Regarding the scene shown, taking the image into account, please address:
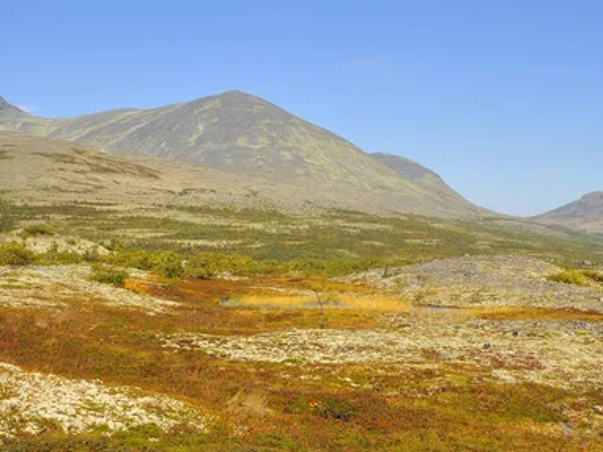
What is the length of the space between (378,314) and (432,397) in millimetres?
32993

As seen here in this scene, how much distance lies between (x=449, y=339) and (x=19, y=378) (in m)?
31.1

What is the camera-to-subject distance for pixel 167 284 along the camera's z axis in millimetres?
70688

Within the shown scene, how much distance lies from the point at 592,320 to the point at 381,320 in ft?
74.2

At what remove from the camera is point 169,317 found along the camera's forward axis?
47485 mm

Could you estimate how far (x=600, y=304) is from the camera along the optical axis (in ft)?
220

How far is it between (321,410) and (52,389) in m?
11.2

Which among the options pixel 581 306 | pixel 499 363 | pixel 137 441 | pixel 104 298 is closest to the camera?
pixel 137 441

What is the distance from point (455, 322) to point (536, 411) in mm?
29268

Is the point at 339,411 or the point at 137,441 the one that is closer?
the point at 137,441

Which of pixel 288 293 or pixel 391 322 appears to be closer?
pixel 391 322

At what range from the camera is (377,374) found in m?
32.1

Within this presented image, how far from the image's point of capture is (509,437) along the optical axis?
75.9 feet

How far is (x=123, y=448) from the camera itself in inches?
724

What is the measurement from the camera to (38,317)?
3834 cm

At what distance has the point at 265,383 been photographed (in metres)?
28.9

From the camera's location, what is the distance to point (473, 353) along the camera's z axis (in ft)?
127

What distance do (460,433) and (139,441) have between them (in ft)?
42.0

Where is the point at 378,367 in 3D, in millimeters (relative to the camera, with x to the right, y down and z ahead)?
(4743, 8652, 33710)

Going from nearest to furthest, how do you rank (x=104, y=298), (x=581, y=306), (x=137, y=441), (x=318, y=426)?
(x=137, y=441) → (x=318, y=426) → (x=104, y=298) → (x=581, y=306)

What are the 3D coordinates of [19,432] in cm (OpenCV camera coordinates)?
(-910, 670, 1873)

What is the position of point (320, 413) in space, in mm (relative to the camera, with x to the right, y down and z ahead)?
(874, 8295, 24660)

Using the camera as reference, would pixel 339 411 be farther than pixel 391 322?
No
